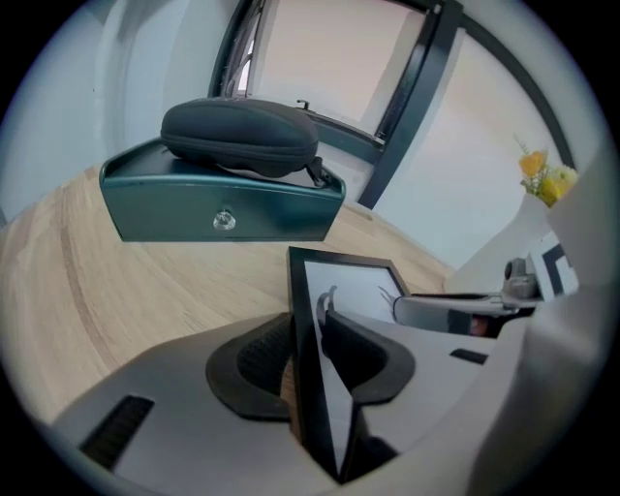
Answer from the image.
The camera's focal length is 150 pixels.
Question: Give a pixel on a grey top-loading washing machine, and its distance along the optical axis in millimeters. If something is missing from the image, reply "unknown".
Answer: unknown

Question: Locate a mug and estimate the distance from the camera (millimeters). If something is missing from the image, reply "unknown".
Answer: unknown

